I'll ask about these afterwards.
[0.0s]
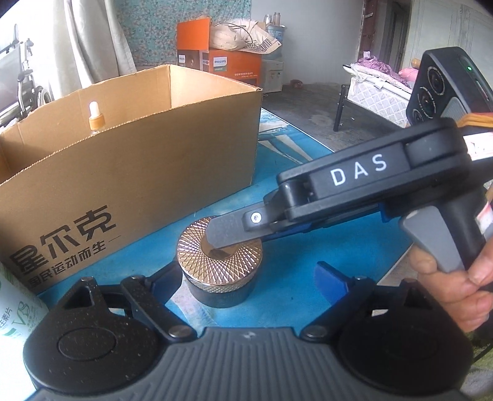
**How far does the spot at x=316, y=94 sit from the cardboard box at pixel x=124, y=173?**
2.68 m

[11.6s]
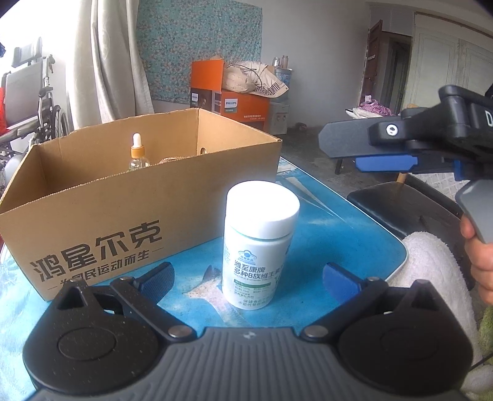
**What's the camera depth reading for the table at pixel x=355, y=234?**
0.32 m

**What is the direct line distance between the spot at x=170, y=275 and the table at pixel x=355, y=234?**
0.28 m

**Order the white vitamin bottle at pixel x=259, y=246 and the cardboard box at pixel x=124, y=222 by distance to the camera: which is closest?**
The white vitamin bottle

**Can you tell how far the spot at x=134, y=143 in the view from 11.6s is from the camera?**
0.29 m

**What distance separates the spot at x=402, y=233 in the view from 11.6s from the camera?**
0.43 m

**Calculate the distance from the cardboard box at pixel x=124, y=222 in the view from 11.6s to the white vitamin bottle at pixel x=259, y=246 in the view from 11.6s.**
0.12 m

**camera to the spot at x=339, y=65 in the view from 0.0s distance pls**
2.75 m

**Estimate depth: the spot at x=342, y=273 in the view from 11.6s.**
0.12 m

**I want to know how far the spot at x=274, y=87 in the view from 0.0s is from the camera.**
2.18 m

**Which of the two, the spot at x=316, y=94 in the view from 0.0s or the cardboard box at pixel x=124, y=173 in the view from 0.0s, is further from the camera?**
The spot at x=316, y=94 in the view from 0.0s

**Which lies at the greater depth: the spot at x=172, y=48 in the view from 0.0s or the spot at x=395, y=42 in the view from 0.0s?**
The spot at x=395, y=42 in the view from 0.0s

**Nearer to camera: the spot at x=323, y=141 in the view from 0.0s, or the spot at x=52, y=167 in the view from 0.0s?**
The spot at x=52, y=167 in the view from 0.0s

